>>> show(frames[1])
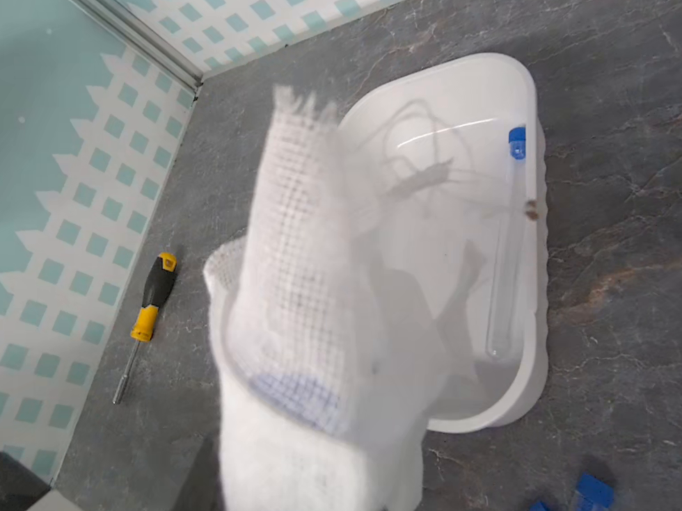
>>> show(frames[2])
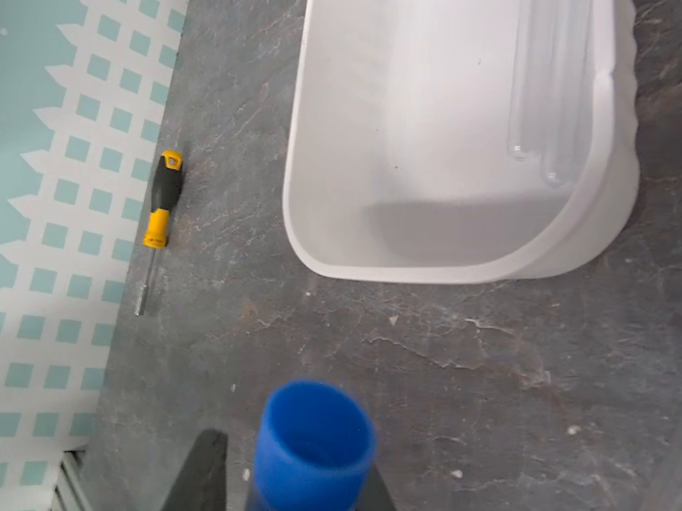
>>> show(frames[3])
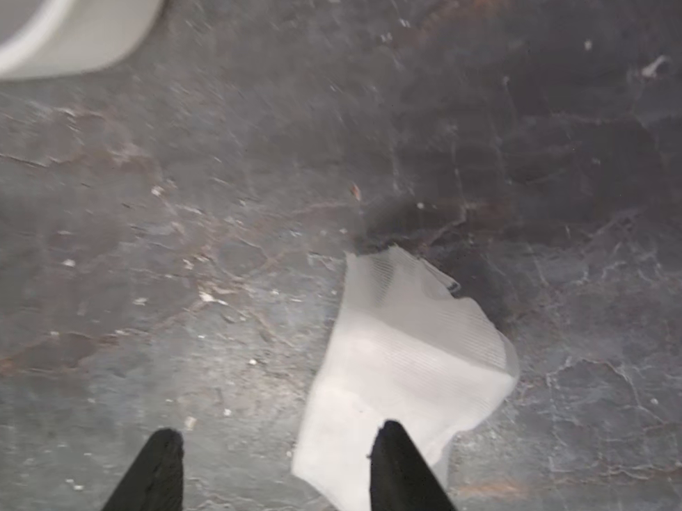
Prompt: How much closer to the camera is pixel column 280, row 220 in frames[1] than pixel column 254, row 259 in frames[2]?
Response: 32.9 centimetres

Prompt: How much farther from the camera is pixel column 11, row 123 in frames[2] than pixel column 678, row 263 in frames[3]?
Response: 38.4 centimetres

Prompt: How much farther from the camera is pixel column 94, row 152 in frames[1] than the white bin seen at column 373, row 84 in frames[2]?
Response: 38.5 centimetres

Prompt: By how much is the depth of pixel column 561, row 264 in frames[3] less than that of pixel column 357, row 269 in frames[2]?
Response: 4.4 centimetres

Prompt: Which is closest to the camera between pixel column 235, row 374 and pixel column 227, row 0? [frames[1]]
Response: pixel column 235, row 374

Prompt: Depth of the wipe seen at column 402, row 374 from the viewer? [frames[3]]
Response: approximately 15.2 centimetres

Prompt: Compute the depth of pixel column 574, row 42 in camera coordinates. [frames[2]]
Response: approximately 23.3 centimetres

